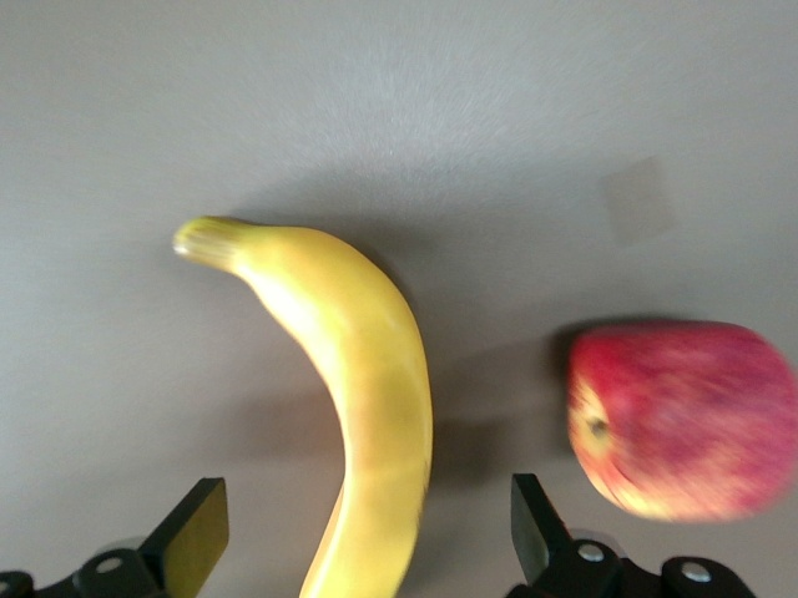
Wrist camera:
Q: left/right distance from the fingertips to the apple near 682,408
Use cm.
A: Right by 9.3 centimeters.
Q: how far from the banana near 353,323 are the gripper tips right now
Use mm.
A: Around 57 millimeters.
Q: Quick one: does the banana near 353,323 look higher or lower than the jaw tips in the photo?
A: Higher.
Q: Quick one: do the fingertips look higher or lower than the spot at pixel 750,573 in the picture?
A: Higher.
